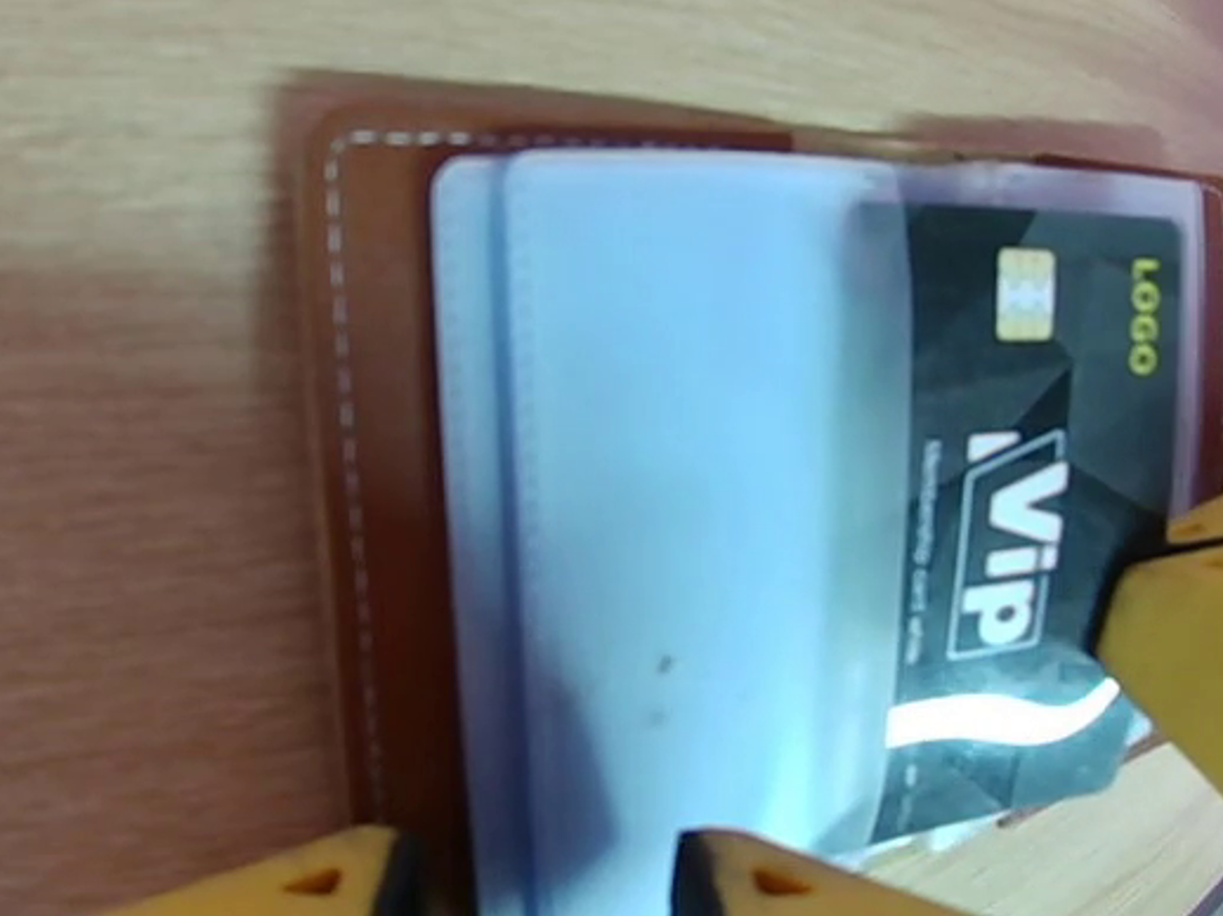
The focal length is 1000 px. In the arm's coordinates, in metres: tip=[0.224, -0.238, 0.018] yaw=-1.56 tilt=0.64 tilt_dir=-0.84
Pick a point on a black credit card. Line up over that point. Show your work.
Black credit card: pixel (1016, 445)
Spot straight below the gripper: (531, 849)
Error right in the image ≈ 0.064 m
Error up in the image ≈ 0.038 m
Image right, in the arm's axes = (cos(yaw), sin(yaw)) = (cos(-1.56), sin(-1.56)) = (0.011, -1.000)
Image up, in the arm's axes = (-sin(yaw), cos(yaw)) = (1.000, 0.011)
Move = error right × image right + error up × image up = 0.064 × (0.011, -1.000) + 0.038 × (1.000, 0.011) = (0.039, -0.064) m
Goal = tip + move = (0.224, -0.238) + (0.039, -0.064) = (0.263, -0.302) m
Distance to move = √(0.039² + (-0.064)²) = 0.075 m
Already lined up (within 0.02 m)? 0.075 ≥ 0.02, so no
